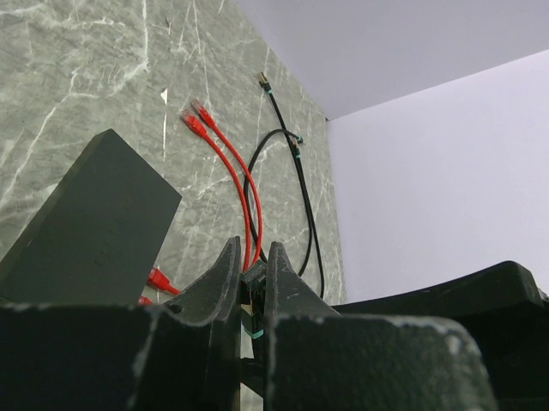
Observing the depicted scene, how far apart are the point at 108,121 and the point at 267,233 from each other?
0.299 meters

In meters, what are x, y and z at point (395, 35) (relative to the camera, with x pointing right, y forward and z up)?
(0.262, 0.715, 0.371)

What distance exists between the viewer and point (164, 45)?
1.376 feet

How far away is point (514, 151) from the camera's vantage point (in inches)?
29.82

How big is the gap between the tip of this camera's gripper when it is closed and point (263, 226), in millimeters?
398

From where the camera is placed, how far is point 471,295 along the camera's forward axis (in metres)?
0.138

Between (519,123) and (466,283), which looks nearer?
(466,283)

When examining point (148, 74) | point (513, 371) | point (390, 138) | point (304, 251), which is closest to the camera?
point (513, 371)

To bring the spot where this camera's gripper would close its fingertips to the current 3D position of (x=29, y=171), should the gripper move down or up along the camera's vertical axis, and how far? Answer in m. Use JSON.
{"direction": "up", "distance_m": 0.045}

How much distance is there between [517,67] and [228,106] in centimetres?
72.5

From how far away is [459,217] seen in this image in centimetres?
78.6

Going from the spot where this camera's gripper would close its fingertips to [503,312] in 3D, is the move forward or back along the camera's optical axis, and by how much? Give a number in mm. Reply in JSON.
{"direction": "back", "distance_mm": 22}

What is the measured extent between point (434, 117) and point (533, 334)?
85.2 cm

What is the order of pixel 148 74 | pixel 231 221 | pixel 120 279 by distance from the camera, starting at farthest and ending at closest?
pixel 231 221
pixel 148 74
pixel 120 279

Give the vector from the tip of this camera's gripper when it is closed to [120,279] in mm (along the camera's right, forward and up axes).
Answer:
(-120, 127, -42)

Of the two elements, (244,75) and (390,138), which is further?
(390,138)

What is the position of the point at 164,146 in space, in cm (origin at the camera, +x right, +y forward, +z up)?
(-12.5, 38.6, 7.0)

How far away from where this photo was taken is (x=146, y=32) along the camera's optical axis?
396 millimetres

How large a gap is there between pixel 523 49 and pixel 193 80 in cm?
77.3

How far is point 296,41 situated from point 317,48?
54mm

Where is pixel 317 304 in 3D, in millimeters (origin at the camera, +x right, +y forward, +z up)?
(10, 79, -23)

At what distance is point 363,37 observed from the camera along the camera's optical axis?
71.8 cm

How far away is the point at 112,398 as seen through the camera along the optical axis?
0.095 feet

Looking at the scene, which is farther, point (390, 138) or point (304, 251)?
point (390, 138)

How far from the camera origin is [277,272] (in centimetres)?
10.2

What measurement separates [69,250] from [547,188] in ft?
2.872

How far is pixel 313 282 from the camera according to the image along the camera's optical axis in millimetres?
693
